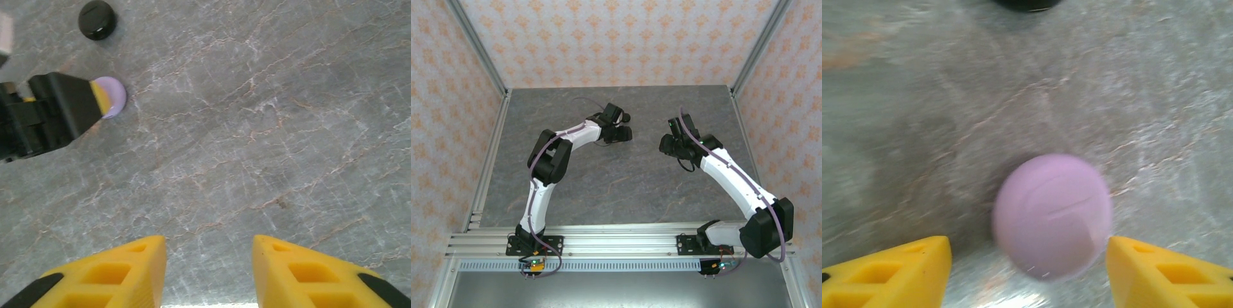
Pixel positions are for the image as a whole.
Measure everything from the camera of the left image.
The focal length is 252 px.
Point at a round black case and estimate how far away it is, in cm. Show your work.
Location: (96, 19)
Edges: (78, 20), (115, 20)
Span in pixels = 115 − 78 = 37 px
Physical span ≈ 4.8 cm
Depth = focal length × physical span / span in pixels = 252 × 4.8 / 37 = 32.7 cm
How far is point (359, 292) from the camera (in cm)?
5.6
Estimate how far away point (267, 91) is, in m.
0.260
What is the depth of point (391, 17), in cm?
23.6
